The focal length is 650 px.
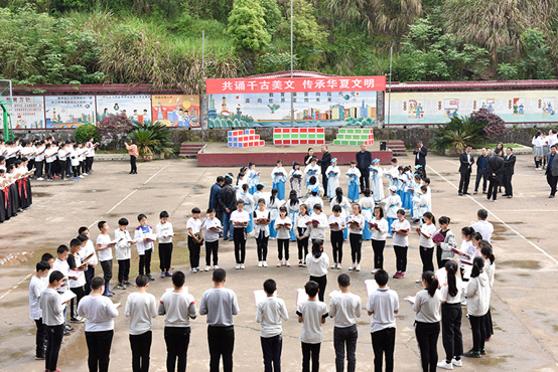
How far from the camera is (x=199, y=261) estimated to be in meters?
12.7

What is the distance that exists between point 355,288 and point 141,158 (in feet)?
58.3

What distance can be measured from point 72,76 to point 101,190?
1290 centimetres

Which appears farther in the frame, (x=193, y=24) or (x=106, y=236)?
(x=193, y=24)

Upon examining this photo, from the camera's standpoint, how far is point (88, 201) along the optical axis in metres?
18.6

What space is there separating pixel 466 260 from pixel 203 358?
3.96 m

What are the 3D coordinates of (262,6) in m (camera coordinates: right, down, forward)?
(-0.94, -10.12, 36.69)

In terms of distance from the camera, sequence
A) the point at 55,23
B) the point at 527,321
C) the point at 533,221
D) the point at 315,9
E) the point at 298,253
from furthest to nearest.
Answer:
the point at 315,9, the point at 55,23, the point at 533,221, the point at 298,253, the point at 527,321

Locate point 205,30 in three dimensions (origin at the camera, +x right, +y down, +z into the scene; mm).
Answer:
(-4145, -8830, 36927)

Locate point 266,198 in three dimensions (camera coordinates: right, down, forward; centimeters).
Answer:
(-26, 26, 1351)

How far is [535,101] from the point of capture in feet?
98.5

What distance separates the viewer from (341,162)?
85.0 feet

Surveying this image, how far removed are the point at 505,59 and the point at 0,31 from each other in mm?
26271

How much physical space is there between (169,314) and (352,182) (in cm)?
1083

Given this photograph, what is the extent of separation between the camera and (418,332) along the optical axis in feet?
24.9

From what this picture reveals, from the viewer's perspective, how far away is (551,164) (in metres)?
18.5

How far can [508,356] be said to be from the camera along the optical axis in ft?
27.1

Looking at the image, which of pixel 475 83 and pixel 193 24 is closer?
pixel 475 83

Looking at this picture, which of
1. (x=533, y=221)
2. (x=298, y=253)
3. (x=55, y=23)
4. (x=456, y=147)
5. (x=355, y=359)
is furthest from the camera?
(x=55, y=23)

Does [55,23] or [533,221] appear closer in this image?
[533,221]

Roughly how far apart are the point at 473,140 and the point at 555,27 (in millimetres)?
13042

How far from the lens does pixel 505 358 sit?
8204mm

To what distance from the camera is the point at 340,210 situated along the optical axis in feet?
39.0
